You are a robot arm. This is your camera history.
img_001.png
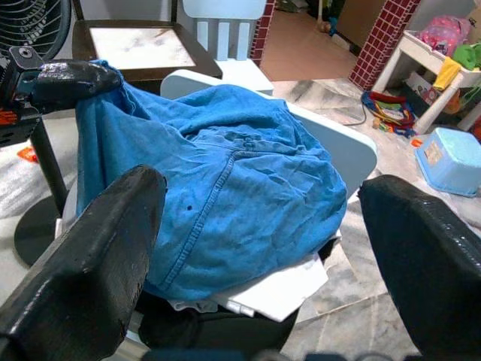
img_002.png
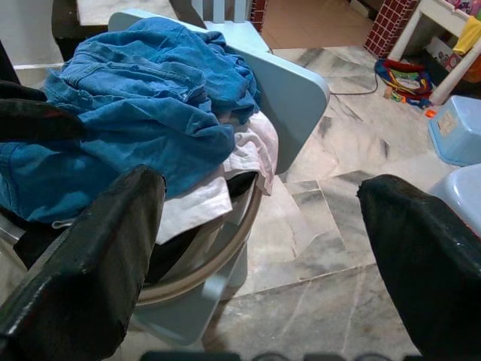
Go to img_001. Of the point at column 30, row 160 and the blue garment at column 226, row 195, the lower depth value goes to the blue garment at column 226, row 195.
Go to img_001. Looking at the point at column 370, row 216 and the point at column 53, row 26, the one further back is the point at column 53, row 26.
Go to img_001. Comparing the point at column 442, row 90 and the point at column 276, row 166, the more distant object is the point at column 442, row 90.
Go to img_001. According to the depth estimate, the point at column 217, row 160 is 32 centimeters from the camera.
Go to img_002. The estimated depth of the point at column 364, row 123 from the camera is 144 centimeters.
